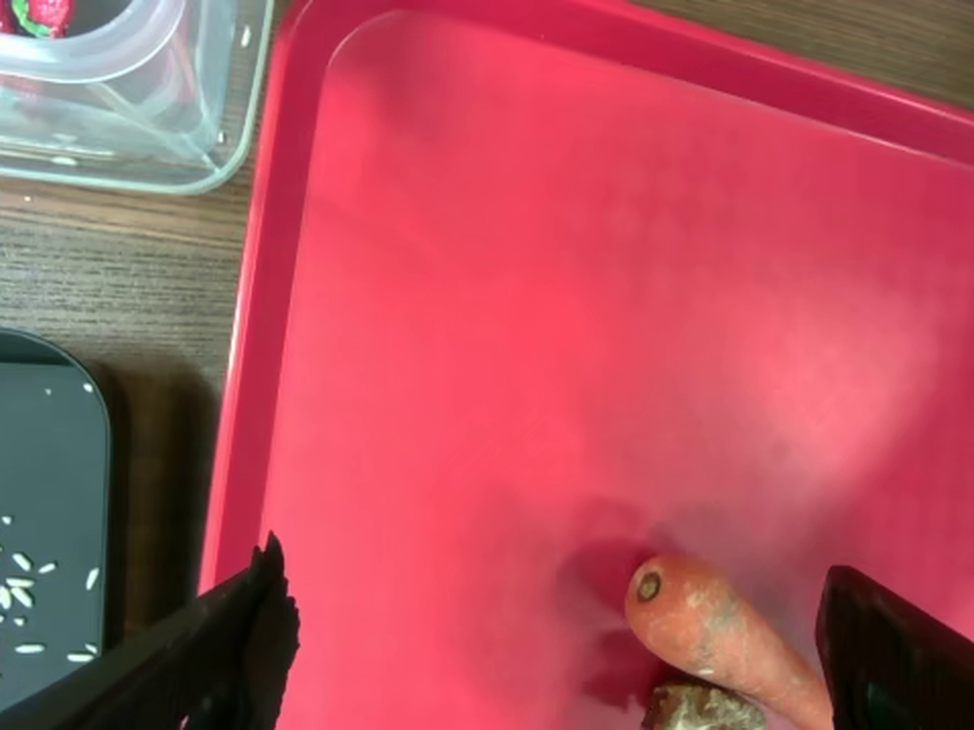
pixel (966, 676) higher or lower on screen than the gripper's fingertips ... lower
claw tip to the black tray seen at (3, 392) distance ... 19.0 cm
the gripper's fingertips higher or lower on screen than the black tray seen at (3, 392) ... lower
